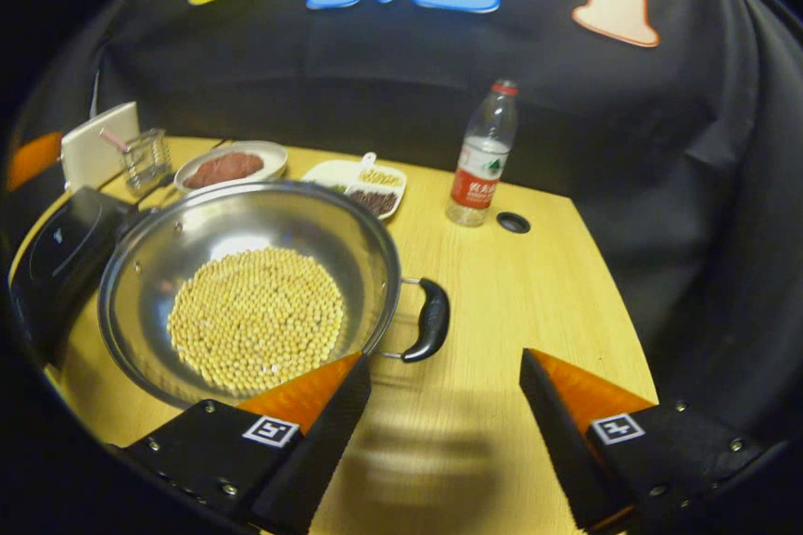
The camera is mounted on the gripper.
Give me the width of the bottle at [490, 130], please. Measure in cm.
5.7 centimetres.
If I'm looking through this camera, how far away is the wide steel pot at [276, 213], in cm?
27.5 centimetres.
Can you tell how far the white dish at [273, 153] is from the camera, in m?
0.464 metres.
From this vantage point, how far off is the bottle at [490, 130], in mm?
332 millimetres.
